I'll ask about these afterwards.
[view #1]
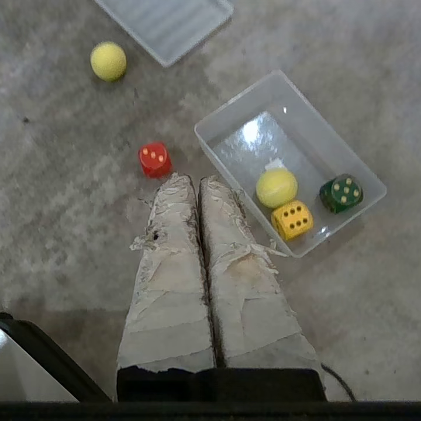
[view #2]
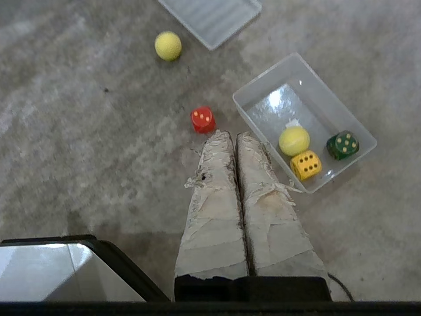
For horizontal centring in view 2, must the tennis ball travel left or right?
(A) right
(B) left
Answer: (B)
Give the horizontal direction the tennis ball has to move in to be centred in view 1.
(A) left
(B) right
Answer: (A)
